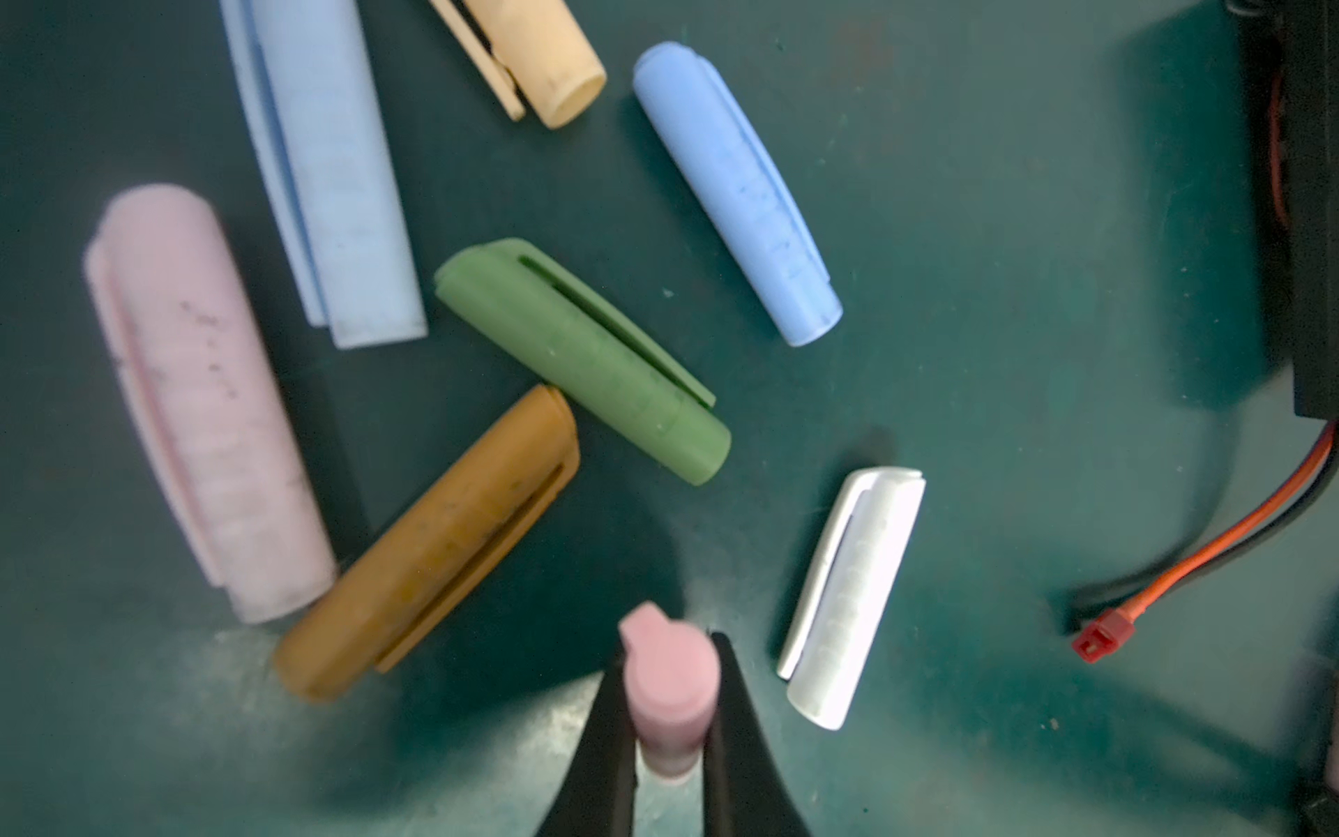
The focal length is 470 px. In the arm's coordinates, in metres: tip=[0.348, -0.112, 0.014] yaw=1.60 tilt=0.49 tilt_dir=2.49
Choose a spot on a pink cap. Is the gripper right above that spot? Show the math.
Pink cap: at (653, 684)
Spot straight below the gripper: (643, 647)
Gap right in the image ≈ -0.009 m (measured in the arm's xy plane; from this camera angle, the point appears right of the landing spot)
Gap up in the image ≈ 0.018 m (measured in the arm's xy plane; from this camera angle, the point appears below the landing spot)
Image right, in the arm's axes = (cos(yaw), sin(yaw)) = (cos(1.60), sin(1.60)) = (-0.029, 1.000)
Image up, in the arm's axes = (-sin(yaw), cos(yaw)) = (-1.000, -0.029)
Move = gap right × image right + gap up × image up = -0.009 × (-0.029, 1.000) + 0.018 × (-1.000, -0.029) = (-0.018, -0.010) m
New position = tip + move = (0.348, -0.112) + (-0.018, -0.010) = (0.330, -0.122) m
Distance to move = √((-0.018)² + (-0.010)²) = 0.021 m
Lined up (within 0.02 m)? 0.021 ≥ 0.02, so no
